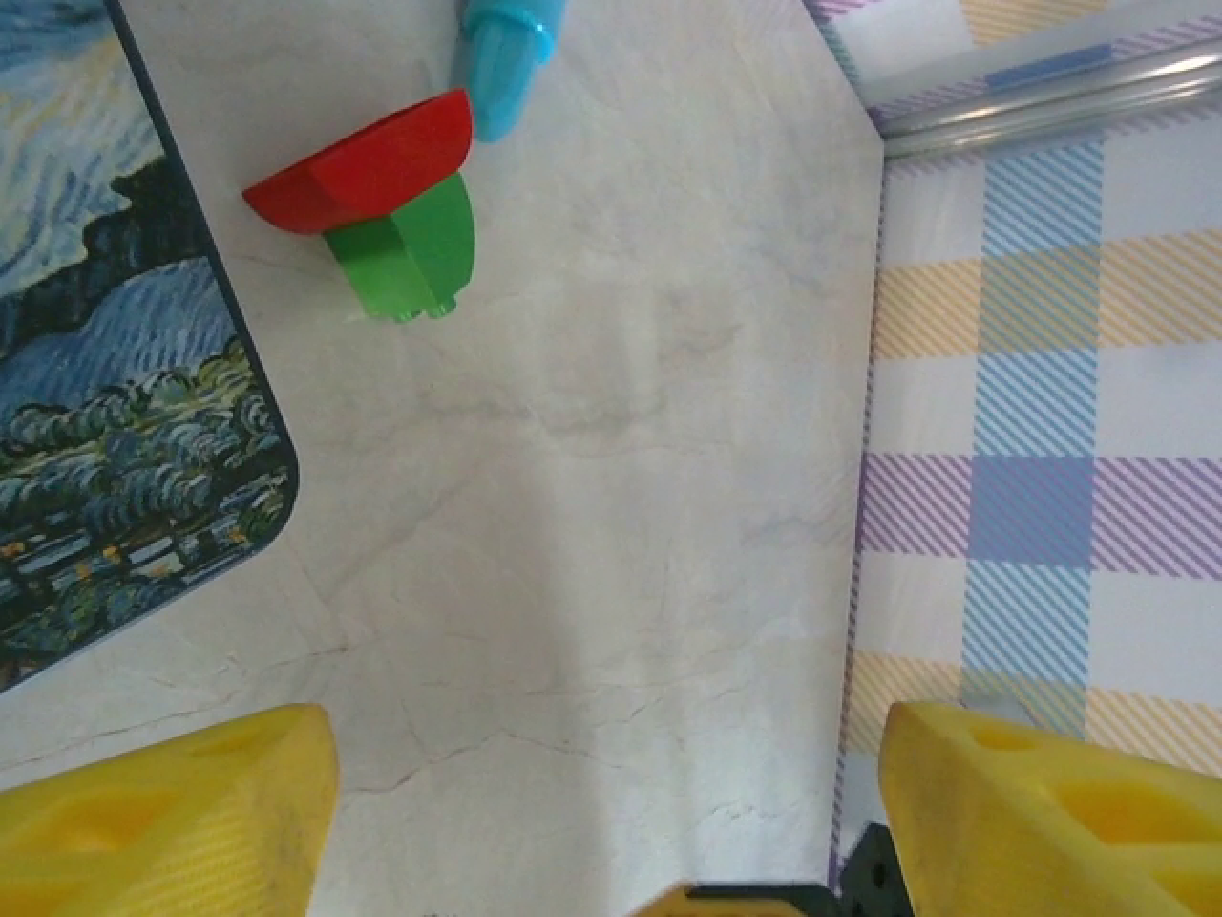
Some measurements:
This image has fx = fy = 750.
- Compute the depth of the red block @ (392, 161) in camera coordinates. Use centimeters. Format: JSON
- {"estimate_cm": 20.0}
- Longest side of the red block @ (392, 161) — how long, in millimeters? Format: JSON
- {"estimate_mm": 64}
